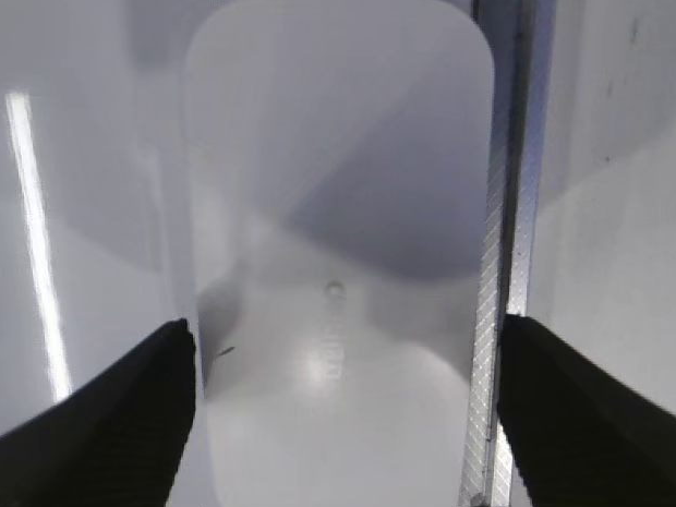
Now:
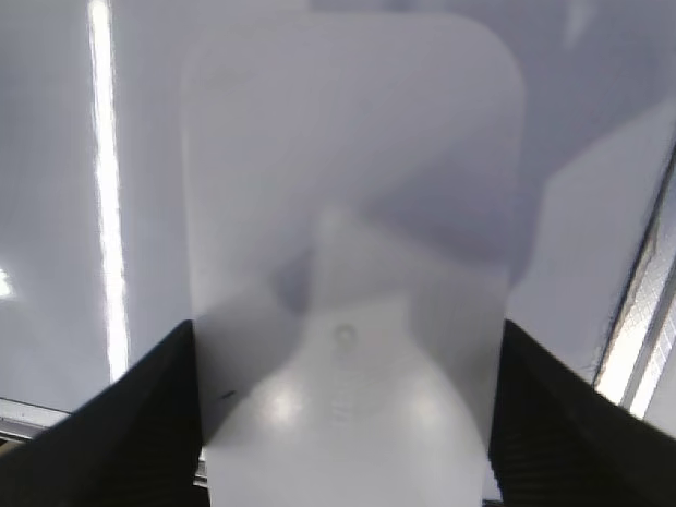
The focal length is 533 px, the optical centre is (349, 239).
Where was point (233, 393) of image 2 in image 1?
moved
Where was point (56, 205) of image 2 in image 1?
out of view
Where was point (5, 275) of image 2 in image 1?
out of view
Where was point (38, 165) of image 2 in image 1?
out of view
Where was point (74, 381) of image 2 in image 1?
out of view
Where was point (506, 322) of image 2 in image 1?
on the gripper
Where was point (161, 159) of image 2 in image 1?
out of view
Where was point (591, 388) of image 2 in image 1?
on the gripper
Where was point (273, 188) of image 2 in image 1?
out of view
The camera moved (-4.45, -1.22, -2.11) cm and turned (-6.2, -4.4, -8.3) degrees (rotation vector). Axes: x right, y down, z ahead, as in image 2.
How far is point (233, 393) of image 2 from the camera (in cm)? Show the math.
In image 1: it moved, so can't triangulate
Estimated depth ≈ 10.9 cm
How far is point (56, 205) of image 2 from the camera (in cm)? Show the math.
In image 1: out of view, so can't triangulate
Estimated depth ≈ 18.8 cm
